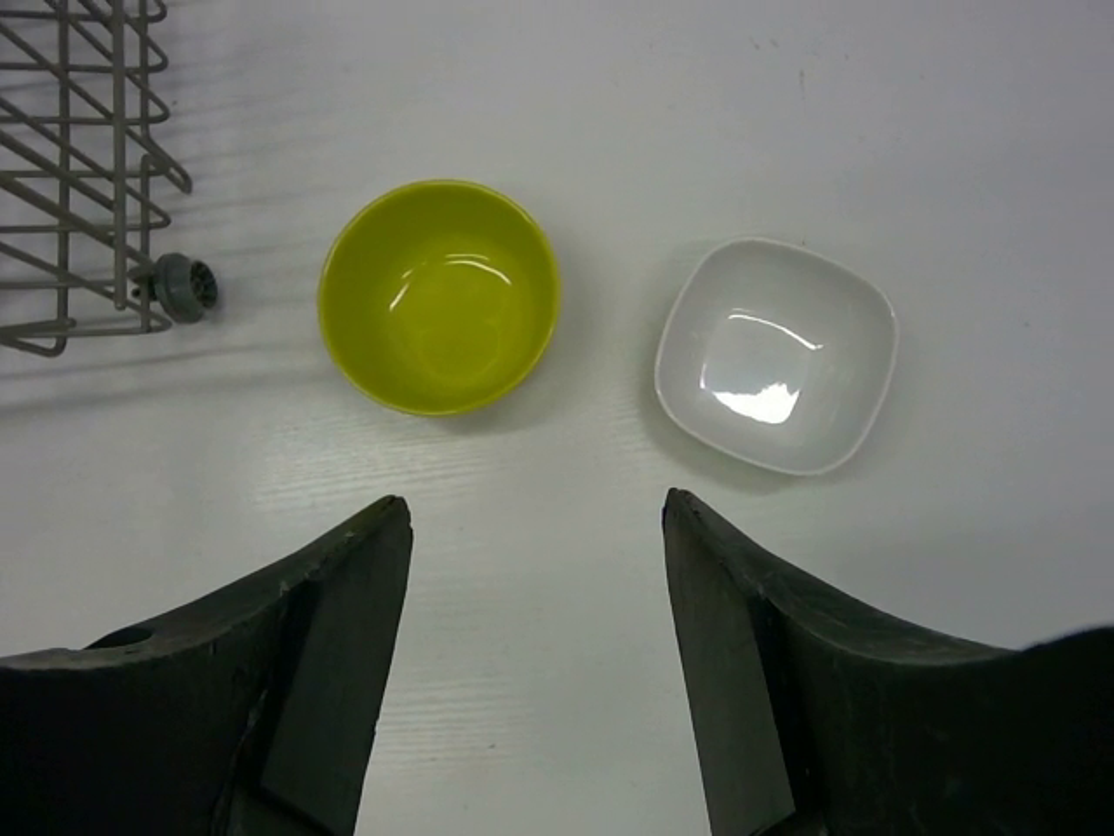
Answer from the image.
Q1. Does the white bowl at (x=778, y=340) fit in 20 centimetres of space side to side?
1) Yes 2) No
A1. 1)

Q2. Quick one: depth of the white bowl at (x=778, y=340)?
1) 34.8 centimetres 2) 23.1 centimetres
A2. 1)

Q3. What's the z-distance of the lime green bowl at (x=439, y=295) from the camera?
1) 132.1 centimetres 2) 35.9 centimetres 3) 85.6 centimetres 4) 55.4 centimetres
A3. 2)

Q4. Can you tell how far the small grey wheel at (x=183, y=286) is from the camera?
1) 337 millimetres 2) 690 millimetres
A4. 1)

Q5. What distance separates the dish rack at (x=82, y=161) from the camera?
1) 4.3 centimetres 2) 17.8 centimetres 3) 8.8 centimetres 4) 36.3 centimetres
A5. 4)

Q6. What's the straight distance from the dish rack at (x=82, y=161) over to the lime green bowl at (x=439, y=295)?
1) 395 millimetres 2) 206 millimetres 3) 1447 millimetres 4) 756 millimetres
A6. 2)

